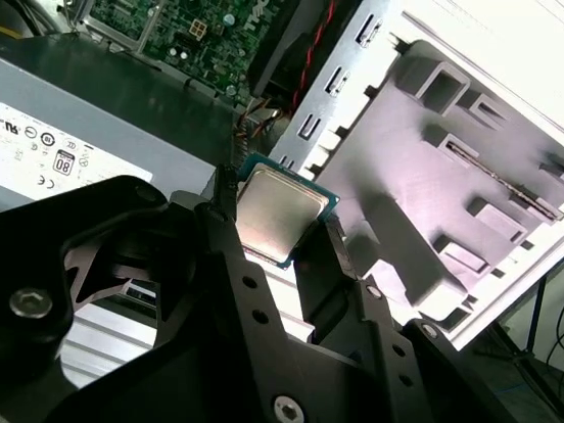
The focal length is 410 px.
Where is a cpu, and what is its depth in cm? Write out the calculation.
Position in the image: (276, 214)
Opposite edges: (252, 252), (294, 175)
Size in pixels = √((294 - 252)² + (252 - 175)²) = 88 px
Physical size ≈ 3.4 cm
Depth = focal length × physical size / size in pixels = 410 × 3.4 / 88 = 15.8 cm
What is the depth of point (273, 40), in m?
0.241
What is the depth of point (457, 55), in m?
0.320
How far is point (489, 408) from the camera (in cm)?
9.4
